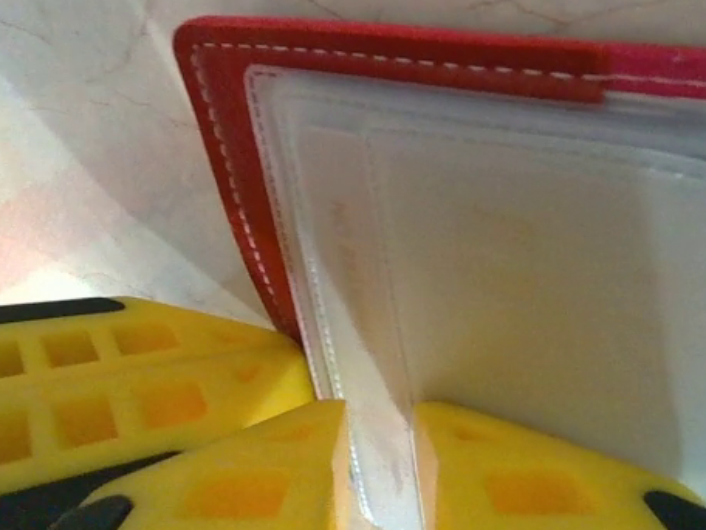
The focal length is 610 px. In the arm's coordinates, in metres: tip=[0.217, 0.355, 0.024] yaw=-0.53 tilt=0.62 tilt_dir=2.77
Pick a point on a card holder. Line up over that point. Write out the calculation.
Card holder: pixel (624, 267)
Going straight down, the gripper lands at: (401, 410)
Offset right in the picture ≈ 0.026 m
Offset up in the picture ≈ 0.040 m
Picture right, in the arm's axes = (cos(yaw), sin(yaw)) = (cos(-0.53), sin(-0.53)) = (0.863, -0.506)
Picture up, in the arm's axes = (-sin(yaw), cos(yaw)) = (0.506, 0.863)
Move = offset right × picture right + offset up × picture up = 0.026 × (0.863, -0.506) + 0.040 × (0.506, 0.863) = (0.043, 0.021) m
Target = tip + move = (0.217, 0.355) + (0.043, 0.021) = (0.260, 0.376) m
Length of the move = √(0.043² + 0.021²) = 0.048 m
Lined up already (within 0.02 m)? 0.048 ≥ 0.02, so no
